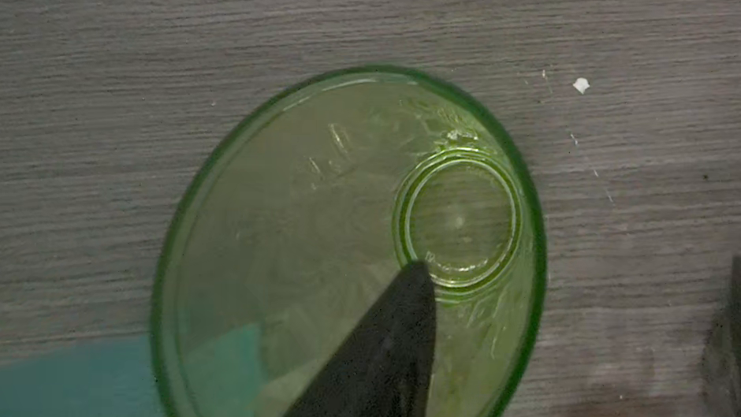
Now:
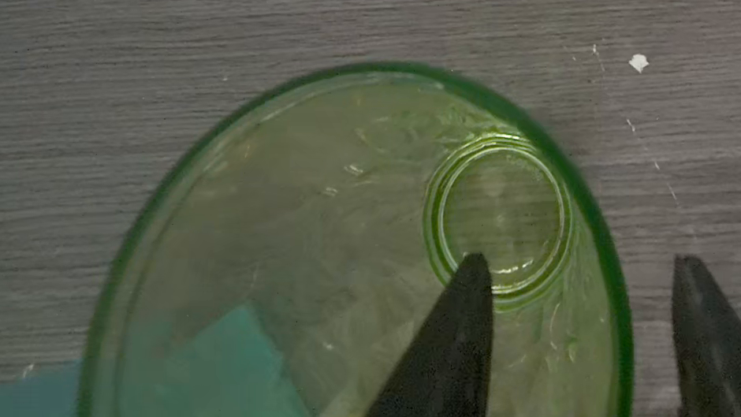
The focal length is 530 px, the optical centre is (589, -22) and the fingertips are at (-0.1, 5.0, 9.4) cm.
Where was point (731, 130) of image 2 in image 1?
[659, 141]
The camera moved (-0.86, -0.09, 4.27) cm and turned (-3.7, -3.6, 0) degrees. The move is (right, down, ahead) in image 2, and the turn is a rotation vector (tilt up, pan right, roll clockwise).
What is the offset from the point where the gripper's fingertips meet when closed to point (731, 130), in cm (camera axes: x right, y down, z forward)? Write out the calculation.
In image 1: (659, 141)
Lens distortion: small
Corrected for the turn = (659, 141) rotated by (3.7, 3.6, 0) degrees = (692, 106)
Parallax in x = 692 − 731 = -39 px
Pixels from centre = 692 − 589 = 103 px
Depth = (focal length × move right − pixels from centre × move ahead) ÷ parallax = (530 × (-0.86) − 103 × 4.27) ÷ (-39) = (-455.8 − 439.81) ÷ (-39) = -895.61 ÷ (-39) = 23.0 cm
Right of the camera ≈ 6.2 cm
Down from the camera ≈ 6.2 cm
Offset = (right, down, depth) − fingertips = (6.2, 6.2, 23.0) − (-0.1, 5.0, 9.4) = (6.3, 1.2, 13.6) cm
If I closed now, would that point be between the fingertips? no
